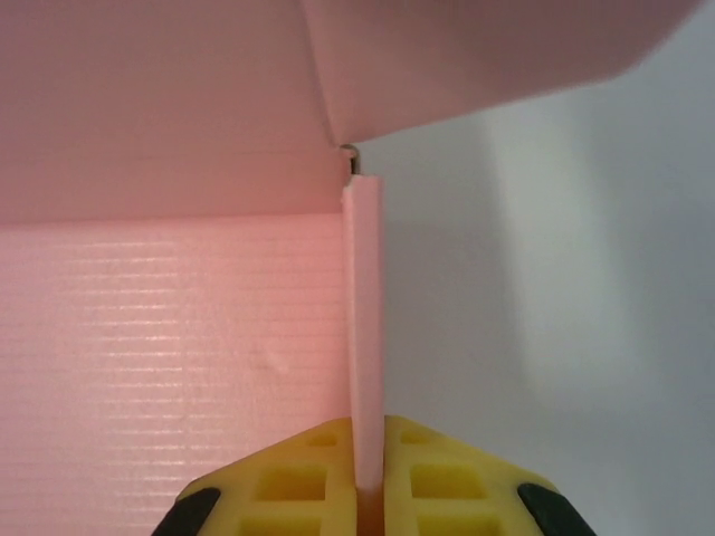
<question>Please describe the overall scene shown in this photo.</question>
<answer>A yellow gripper with dark parts at its sides holds the thin edge of a pink box, seen from close above. The inside of the box fills the left of the view, and a flap extends across the upper right. A smooth, pale grey surface lies beyond it on the right.</answer>
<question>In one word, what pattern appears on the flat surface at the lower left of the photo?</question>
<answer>Stripes</answer>
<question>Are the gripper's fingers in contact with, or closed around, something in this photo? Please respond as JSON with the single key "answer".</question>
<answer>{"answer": "yes"}</answer>
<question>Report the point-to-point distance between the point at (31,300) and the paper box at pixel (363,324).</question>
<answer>As the crow flies, the point at (31,300) to the paper box at pixel (363,324) is 101 mm.</answer>
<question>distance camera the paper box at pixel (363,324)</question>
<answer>In camera coordinates, the paper box at pixel (363,324) has a depth of 56 mm.</answer>
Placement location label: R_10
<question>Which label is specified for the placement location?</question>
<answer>The label is R_10.</answer>
